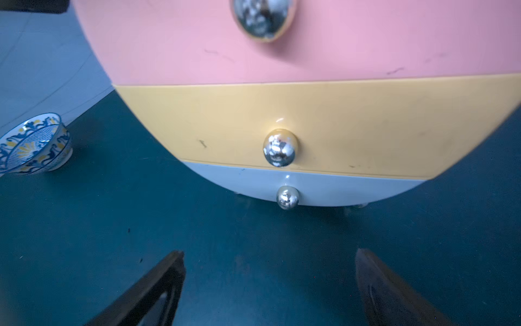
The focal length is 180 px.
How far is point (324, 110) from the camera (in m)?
0.084
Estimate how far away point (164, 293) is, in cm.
8.1
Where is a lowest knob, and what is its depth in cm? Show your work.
Position in the image: (287, 197)
Edge pixels: (285, 209), (289, 186)
Span in pixels = √((289 − 285)² + (209 − 186)²) = 23 px
Actual span ≈ 1.9 cm
Depth = focal length × actual span ÷ span in pixels = 180 × 1.9 ÷ 23 = 14.9 cm
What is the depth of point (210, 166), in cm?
14.7
